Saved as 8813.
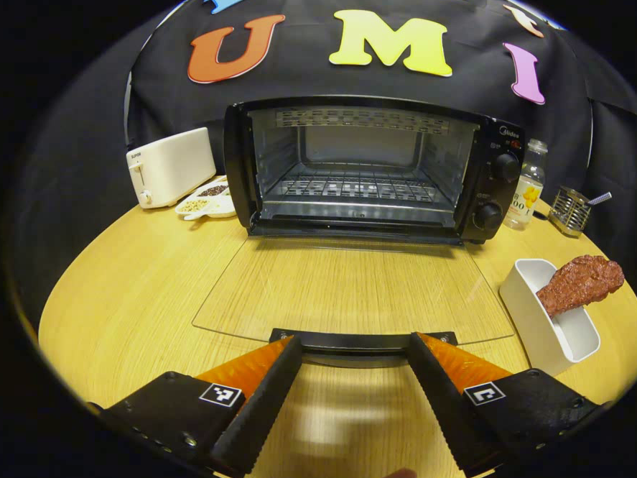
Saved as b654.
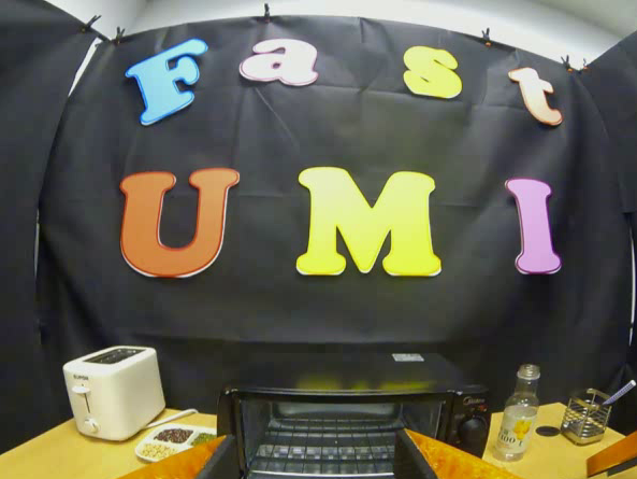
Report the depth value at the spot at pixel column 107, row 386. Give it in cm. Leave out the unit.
42.9
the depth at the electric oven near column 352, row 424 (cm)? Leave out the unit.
49.3
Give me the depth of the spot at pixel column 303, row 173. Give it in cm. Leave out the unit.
81.1
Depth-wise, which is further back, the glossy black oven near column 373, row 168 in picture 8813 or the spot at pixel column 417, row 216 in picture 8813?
glossy black oven near column 373, row 168 in picture 8813
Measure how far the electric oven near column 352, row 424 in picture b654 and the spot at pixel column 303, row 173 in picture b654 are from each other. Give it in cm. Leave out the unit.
62.2
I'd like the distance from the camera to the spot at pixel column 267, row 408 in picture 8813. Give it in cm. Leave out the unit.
7.4
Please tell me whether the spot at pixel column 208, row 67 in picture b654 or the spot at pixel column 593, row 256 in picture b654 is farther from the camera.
spot at pixel column 208, row 67 in picture b654
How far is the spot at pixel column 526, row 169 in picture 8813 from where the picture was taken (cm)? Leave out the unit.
23.6
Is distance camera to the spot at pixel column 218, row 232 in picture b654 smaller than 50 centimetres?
no
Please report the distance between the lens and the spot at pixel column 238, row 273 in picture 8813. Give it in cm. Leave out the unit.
25.0
